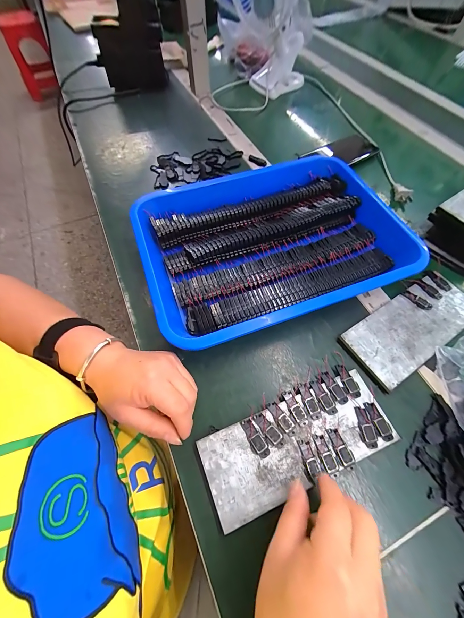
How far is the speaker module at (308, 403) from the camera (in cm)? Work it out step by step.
Opposite edges: (301, 384), (317, 418)
True span ~ 4.1 cm
Span in pixels = sqrt((317 - 301)**2 + (418 - 384)**2) = 38 px
Focal length ~ 250 px
Depth = focal length * true span / span in pixels = 250 * 4.1 / 38 = 27.0 cm
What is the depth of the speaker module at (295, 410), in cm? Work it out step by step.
Opposite edges: (286, 392), (305, 424)
True span ~ 4.0 cm
Span in pixels = sqrt((305 - 286)**2 + (424 - 392)**2) = 37 px
Depth = focal length * true span / span in pixels = 250 * 4.0 / 37 = 27.0 cm
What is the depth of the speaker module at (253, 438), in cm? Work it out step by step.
Opposite edges: (244, 420), (265, 457)
True span ~ 4.4 cm
Span in pixels = sqrt((265 - 244)**2 + (457 - 420)**2) = 43 px
Depth = focal length * true span / span in pixels = 250 * 4.4 / 43 = 25.6 cm
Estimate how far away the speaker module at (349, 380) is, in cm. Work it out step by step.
Opposite edges: (337, 364), (357, 397)
True span ~ 4.4 cm
Span in pixels = sqrt((357 - 337)**2 + (397 - 364)**2) = 39 px
Depth = focal length * true span / span in pixels = 250 * 4.4 / 39 = 28.2 cm
